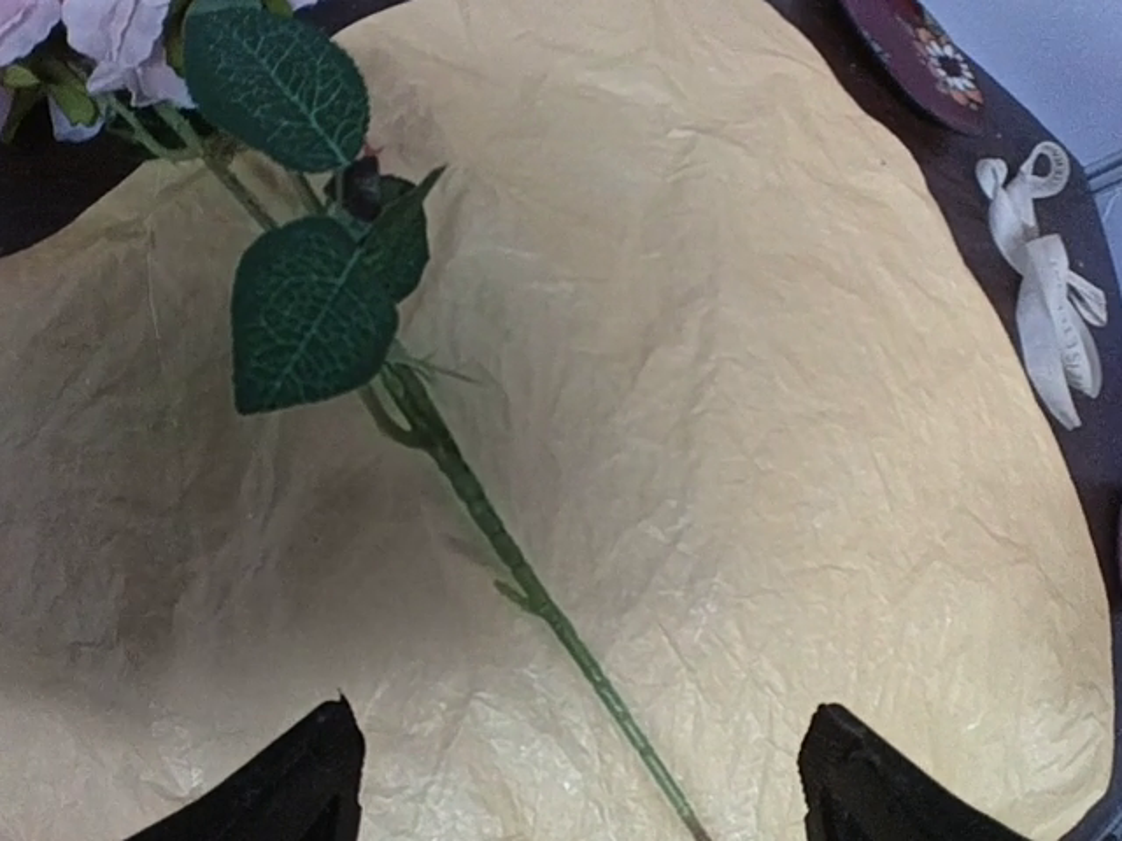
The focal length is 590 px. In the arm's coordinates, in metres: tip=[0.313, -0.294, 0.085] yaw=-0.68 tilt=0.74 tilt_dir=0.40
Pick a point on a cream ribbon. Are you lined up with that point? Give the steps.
Cream ribbon: at (1058, 298)
Where the gripper would land if lowered straight down: (489, 677)
Gap right in the picture ≈ 0.335 m
Gap up in the picture ≈ 0.179 m
Picture right, in the arm's axes = (cos(yaw), sin(yaw)) = (cos(-0.68), sin(-0.68)) = (0.778, -0.629)
Picture up, in the arm's axes = (-sin(yaw), cos(yaw)) = (0.629, 0.778)
Move = gap right · picture right + gap up · picture up = 0.335 · (0.778, -0.629) + 0.179 · (0.629, 0.778) = (0.373, -0.071) m
Target = tip + move = (0.313, -0.294) + (0.373, -0.071) = (0.686, -0.365) m
Distance to move = √(0.373² + (-0.071)²) = 0.380 m
Lined up (within 0.02 m)? 0.380 ≥ 0.02, so no
